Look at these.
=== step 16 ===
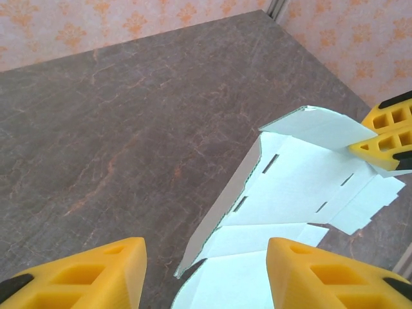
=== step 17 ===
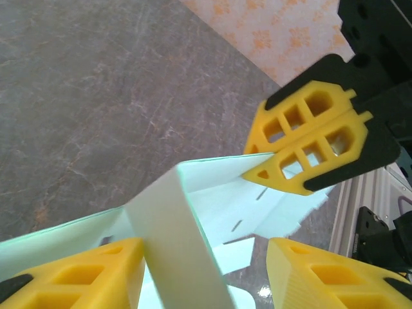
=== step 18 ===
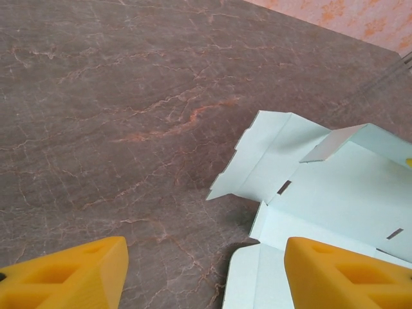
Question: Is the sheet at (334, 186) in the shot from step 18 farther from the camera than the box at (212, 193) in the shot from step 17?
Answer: Yes.

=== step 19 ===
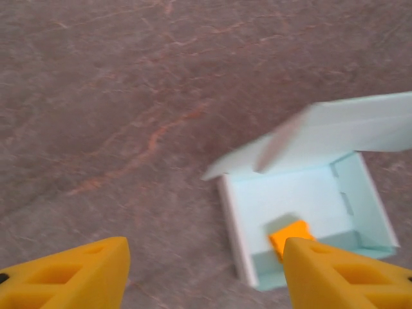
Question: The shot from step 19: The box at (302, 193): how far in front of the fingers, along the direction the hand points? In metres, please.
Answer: 0.175 m.

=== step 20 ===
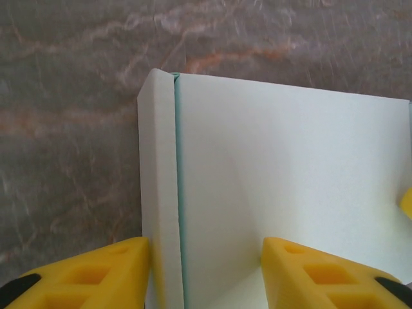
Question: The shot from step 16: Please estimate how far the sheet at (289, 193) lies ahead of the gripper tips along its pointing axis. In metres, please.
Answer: 0.134 m.

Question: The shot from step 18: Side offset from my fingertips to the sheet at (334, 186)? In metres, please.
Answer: Right by 0.128 m.

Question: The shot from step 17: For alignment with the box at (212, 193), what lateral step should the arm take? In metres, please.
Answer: Right by 0.004 m.

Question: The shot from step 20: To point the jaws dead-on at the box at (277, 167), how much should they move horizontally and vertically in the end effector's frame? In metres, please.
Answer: Right by 0.029 m, then up by 0.022 m.

